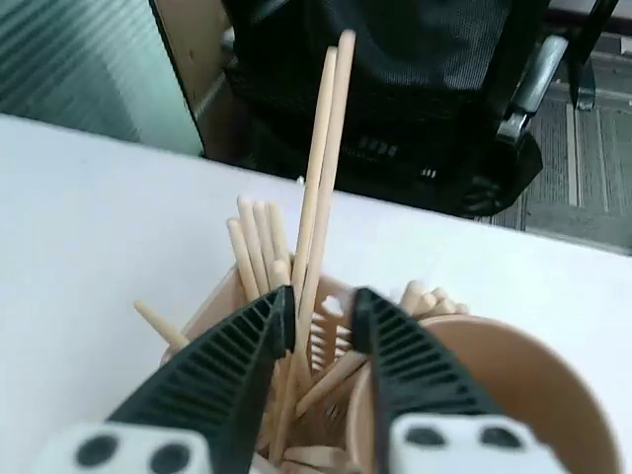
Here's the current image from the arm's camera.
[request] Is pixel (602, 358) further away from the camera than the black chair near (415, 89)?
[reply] Nope
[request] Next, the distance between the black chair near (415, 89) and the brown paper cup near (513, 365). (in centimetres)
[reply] 54.7 cm
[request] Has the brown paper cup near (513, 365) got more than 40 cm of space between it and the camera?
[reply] Nope
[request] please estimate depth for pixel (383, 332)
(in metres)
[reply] 0.113 m
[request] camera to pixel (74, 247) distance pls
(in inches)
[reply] 15.5 in
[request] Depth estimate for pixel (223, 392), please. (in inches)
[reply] 3.6 in
